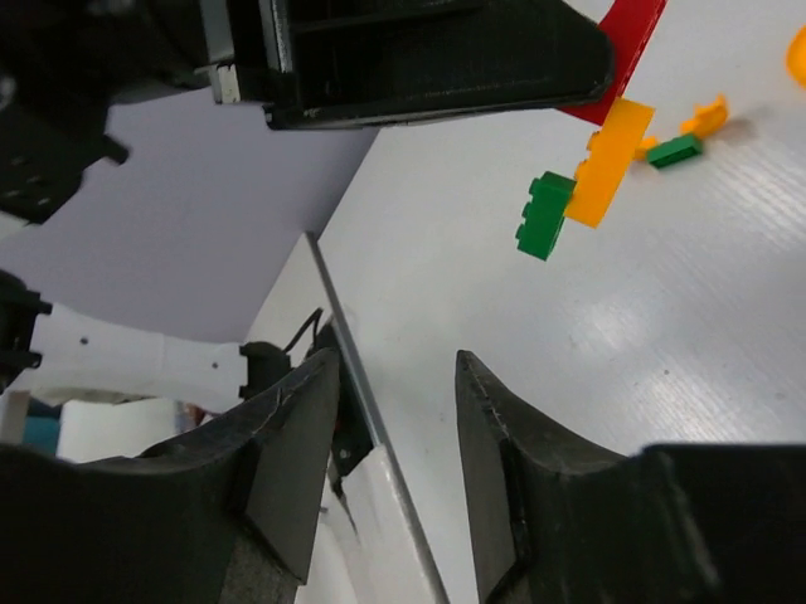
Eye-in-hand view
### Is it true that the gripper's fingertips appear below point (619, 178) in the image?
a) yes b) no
a

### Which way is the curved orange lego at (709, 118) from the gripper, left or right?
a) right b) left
a

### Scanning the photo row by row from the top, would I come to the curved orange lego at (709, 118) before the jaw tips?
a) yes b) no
a

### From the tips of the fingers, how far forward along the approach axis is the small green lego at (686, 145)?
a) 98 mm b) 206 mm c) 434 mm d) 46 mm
b

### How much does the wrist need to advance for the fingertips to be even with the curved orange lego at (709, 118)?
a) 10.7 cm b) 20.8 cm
b

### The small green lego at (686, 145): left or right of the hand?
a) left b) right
b

